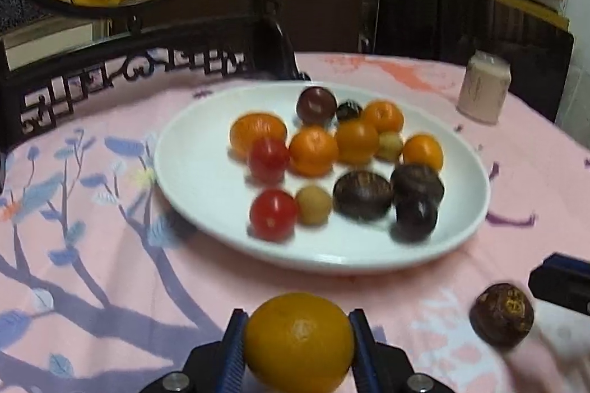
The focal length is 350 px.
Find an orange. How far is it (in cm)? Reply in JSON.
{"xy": [298, 345], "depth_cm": 9.9}
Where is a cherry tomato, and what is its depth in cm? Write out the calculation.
Location: (274, 214)
Endpoints: (249, 209), (297, 221)
Apparent size = √((297 − 249)² + (221 − 209)²) = 49 px
Real size ≈ 2.8 cm
Depth = focal length × real size ÷ apparent size = 350 × 2.8 ÷ 49 = 20.0 cm
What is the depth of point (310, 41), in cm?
101.9
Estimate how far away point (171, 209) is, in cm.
22.5
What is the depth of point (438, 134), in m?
0.297
